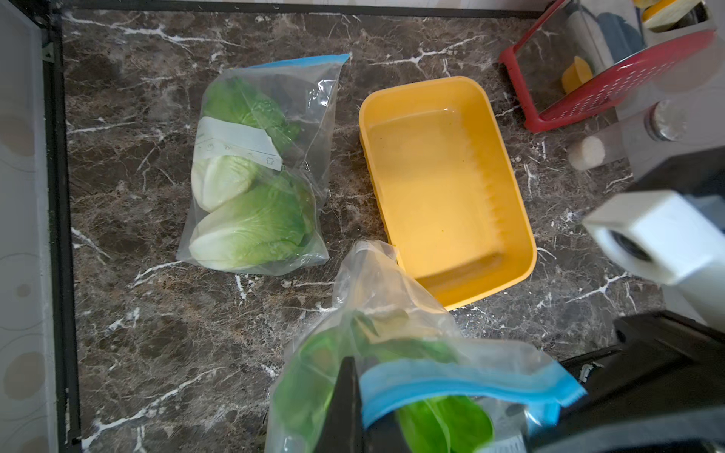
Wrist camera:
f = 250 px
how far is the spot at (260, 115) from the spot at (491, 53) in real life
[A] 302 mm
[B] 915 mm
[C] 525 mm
[C]
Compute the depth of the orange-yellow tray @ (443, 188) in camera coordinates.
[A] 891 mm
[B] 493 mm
[B]
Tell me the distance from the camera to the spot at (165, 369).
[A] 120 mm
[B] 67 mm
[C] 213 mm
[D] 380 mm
[D]
